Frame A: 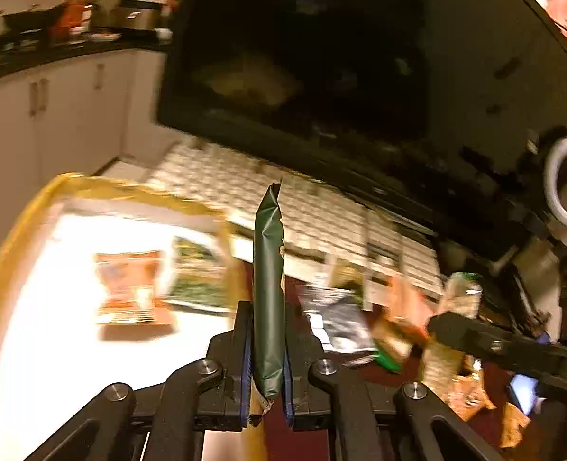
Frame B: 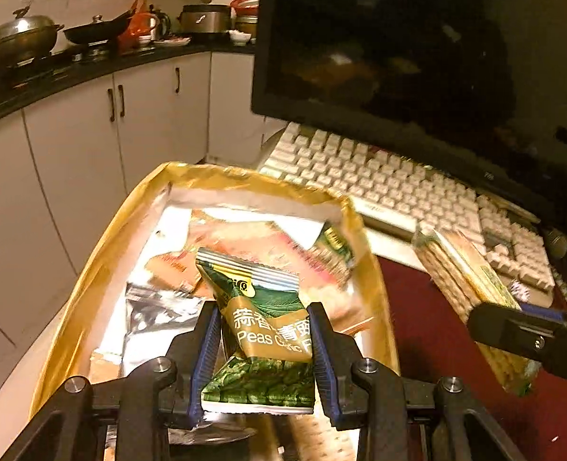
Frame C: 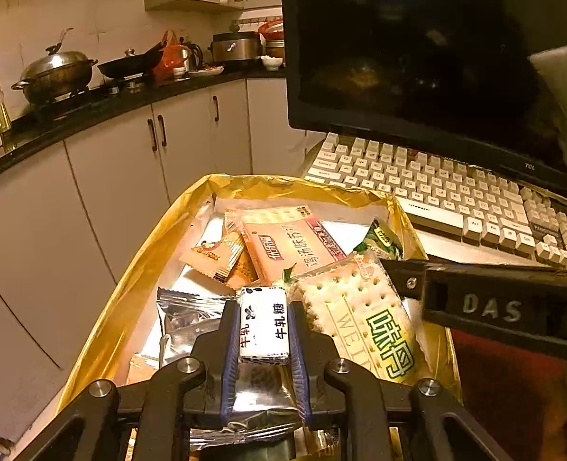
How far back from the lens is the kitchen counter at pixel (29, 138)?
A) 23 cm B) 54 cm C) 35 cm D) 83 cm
B) 54 cm

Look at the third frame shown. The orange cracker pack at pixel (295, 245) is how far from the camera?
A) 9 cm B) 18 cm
B) 18 cm

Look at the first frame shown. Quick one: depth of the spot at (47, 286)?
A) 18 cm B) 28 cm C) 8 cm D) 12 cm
A) 18 cm

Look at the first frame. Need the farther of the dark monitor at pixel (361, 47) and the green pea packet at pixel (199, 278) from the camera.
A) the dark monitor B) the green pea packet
A) the dark monitor

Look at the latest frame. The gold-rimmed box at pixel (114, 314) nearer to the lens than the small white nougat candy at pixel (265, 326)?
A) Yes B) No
B) No

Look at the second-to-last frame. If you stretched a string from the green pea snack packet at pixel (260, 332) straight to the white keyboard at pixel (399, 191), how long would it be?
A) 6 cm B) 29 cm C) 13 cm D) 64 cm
B) 29 cm

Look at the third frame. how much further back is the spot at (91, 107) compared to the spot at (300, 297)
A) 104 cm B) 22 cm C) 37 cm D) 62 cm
D) 62 cm

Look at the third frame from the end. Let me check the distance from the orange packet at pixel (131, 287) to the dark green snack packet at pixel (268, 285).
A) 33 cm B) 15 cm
B) 15 cm

